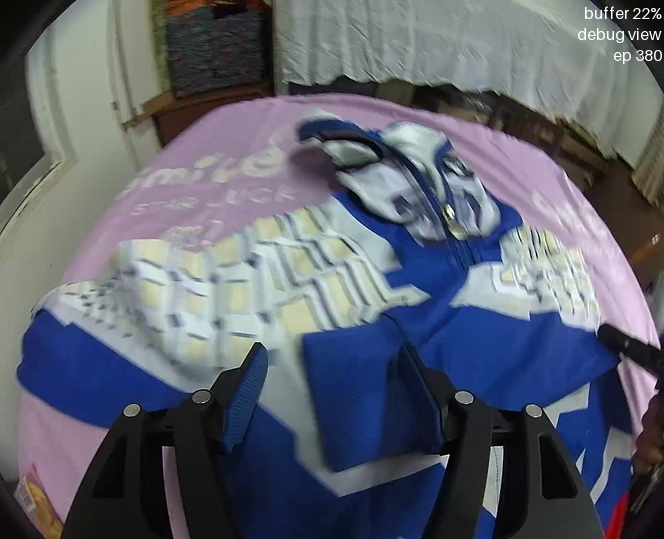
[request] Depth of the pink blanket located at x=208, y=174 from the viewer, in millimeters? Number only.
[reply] 255
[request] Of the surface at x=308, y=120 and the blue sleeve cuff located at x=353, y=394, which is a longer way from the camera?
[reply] surface at x=308, y=120
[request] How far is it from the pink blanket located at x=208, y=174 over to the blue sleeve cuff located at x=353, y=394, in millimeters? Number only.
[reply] 277
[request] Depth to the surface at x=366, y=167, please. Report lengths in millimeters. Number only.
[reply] 200
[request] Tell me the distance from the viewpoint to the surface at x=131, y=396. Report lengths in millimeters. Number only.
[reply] 109
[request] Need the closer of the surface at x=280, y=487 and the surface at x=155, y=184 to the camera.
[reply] surface at x=280, y=487
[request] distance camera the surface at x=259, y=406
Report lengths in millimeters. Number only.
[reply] 111
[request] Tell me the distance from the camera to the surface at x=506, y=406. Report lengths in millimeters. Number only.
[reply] 110
